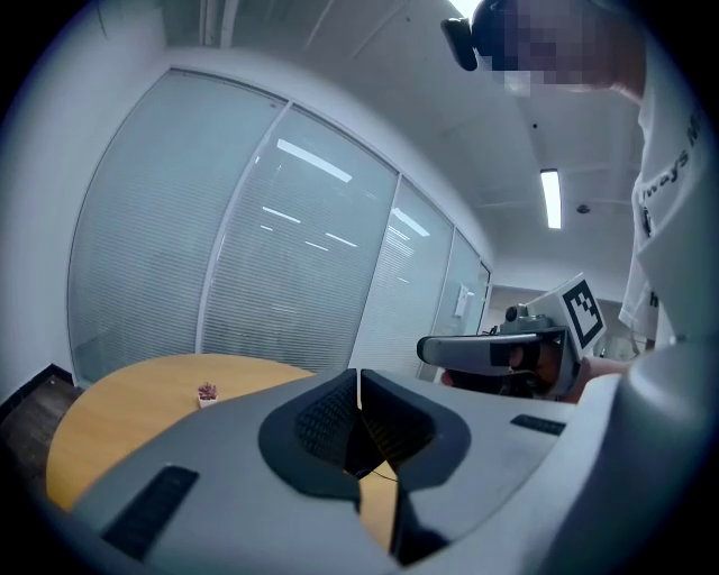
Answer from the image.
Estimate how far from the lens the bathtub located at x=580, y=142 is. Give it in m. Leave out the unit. no bathtub visible
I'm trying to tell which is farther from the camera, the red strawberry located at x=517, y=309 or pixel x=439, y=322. not in the image
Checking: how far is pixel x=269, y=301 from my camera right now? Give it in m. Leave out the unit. 1.00
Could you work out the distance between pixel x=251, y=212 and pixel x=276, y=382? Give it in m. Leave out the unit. 0.94
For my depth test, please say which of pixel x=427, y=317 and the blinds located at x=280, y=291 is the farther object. pixel x=427, y=317
